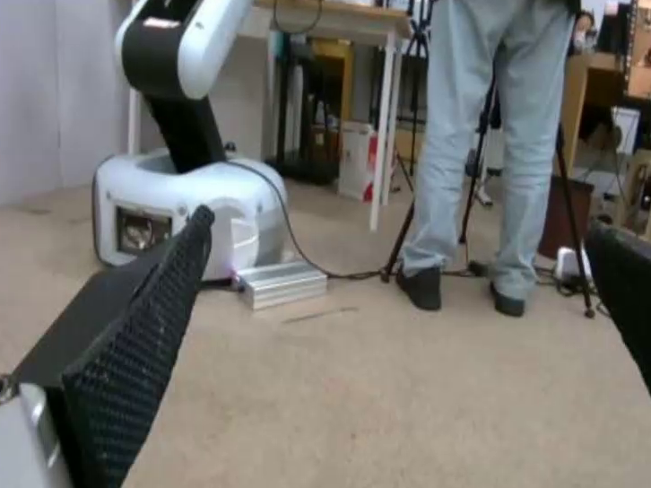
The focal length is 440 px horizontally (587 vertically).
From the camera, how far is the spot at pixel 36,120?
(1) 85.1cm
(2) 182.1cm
(2) 182.1cm

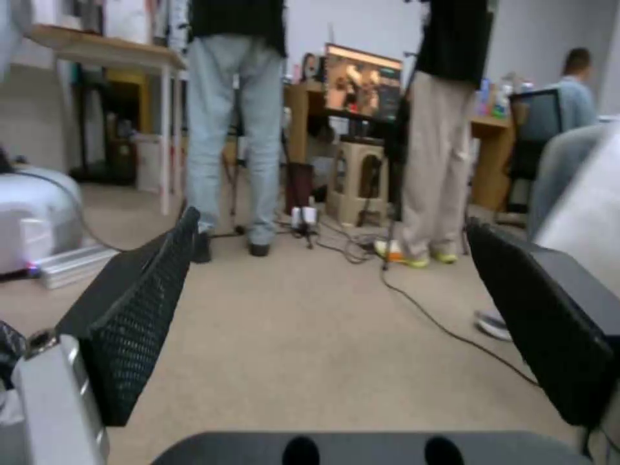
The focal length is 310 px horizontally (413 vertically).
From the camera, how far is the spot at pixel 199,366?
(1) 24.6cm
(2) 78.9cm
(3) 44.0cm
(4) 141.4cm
(2) 78.9cm

